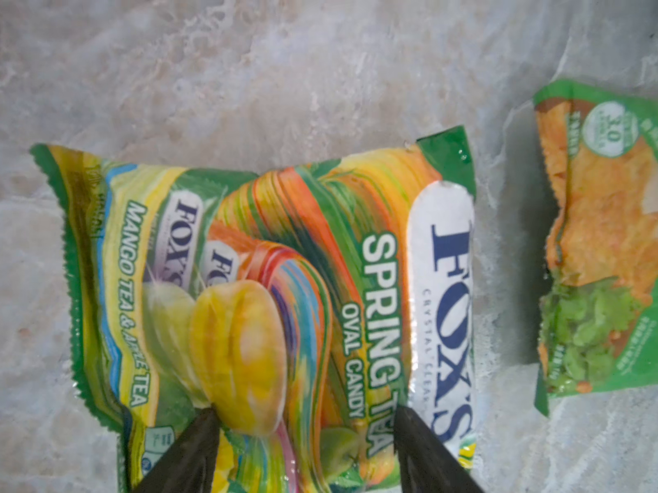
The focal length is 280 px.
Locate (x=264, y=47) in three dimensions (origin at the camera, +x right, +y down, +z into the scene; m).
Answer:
(-0.028, -0.078, 0.120)

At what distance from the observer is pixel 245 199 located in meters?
0.08

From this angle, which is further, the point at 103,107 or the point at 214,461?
the point at 103,107

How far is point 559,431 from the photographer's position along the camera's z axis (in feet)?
0.50

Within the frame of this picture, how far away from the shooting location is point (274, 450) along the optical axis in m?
0.08

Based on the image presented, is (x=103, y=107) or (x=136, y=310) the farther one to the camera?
(x=103, y=107)

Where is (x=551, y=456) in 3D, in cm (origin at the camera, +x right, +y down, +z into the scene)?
(11.7, 10.4, 15.1)

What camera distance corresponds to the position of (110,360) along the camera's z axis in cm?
8.0

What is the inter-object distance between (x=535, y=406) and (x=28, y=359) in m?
0.22

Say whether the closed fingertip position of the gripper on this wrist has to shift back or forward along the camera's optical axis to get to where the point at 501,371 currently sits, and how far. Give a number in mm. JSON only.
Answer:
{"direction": "forward", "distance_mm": 54}

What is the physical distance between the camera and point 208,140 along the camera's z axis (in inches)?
4.49

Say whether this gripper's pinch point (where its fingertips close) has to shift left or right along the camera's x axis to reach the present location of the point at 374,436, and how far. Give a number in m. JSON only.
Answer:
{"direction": "right", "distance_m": 0.024}

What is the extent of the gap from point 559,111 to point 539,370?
103mm

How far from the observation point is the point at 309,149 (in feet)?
0.41

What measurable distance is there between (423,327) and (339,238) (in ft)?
0.12

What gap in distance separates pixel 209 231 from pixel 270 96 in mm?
69

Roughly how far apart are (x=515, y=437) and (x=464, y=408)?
8.5cm

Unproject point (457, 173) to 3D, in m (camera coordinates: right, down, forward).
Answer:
(0.039, -0.020, 0.090)

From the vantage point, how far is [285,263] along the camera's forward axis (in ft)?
0.27

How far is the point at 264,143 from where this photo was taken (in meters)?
0.12

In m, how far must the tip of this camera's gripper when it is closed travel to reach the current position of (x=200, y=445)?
0.03

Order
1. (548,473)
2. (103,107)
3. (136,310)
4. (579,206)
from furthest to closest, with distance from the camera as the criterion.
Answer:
(548,473) → (579,206) → (103,107) → (136,310)

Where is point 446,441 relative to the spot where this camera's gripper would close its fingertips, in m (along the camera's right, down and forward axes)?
(0.048, 0.003, 0.001)

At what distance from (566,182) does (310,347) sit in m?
0.12

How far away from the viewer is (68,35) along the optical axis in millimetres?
103

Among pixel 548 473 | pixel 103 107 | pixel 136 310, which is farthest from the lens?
pixel 548 473
